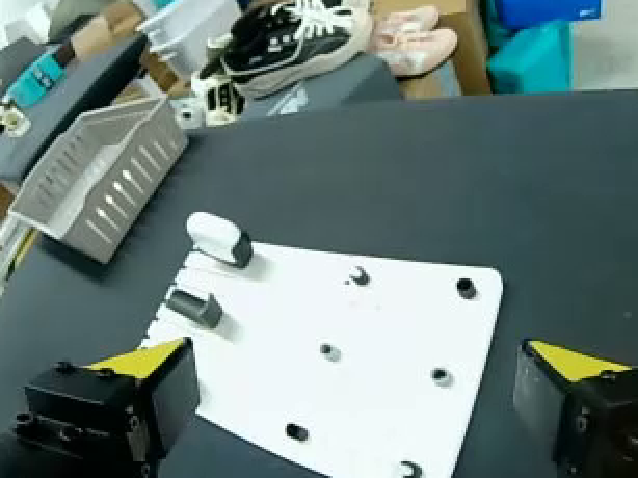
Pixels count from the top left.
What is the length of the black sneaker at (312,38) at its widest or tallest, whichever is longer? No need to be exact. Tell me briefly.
Around 11 inches, longest side.

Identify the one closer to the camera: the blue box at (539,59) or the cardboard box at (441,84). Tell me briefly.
That would be the cardboard box.

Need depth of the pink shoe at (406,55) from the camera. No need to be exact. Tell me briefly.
Around 35 inches.

